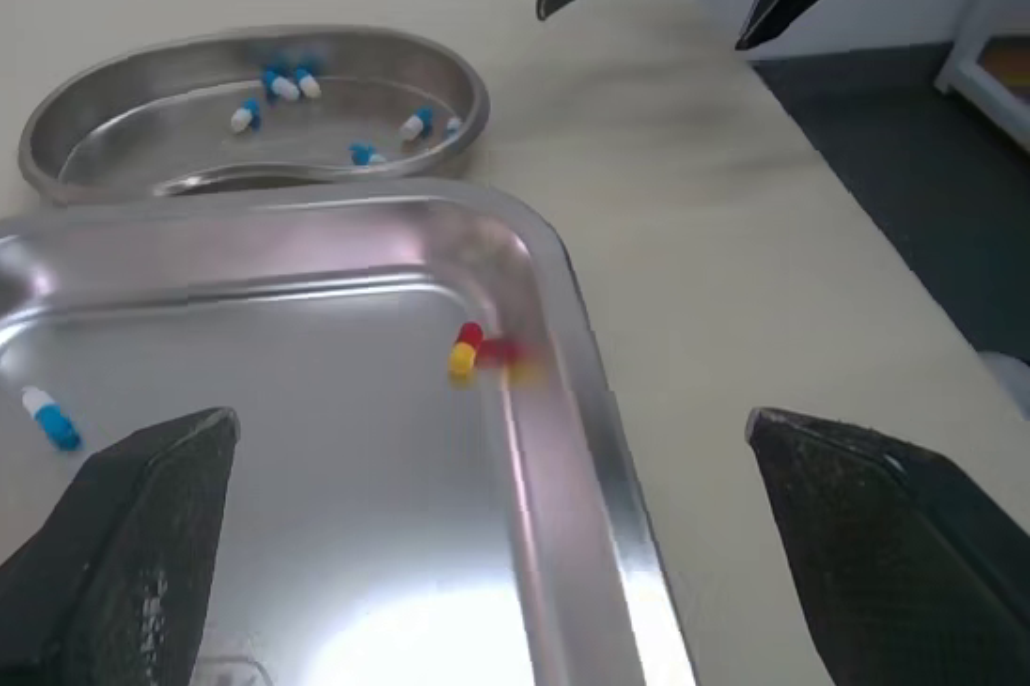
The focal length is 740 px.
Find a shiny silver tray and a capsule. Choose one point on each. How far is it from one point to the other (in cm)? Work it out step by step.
Shiny silver tray: at (134, 126), depth ≈ 33.1 cm
Capsule: at (59, 427), depth ≈ 21.2 cm
Gap in the image plane ≈ 12.8 cm
Depth gap = 33.1 - 21.2 = 11.9 cm
Straight-line distance = √(gap in the image plane² + depth gap²) = √(12.8² + 11.9²) = 17.5 cm
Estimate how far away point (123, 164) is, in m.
0.31
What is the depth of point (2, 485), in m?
0.22
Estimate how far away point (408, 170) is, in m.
0.27
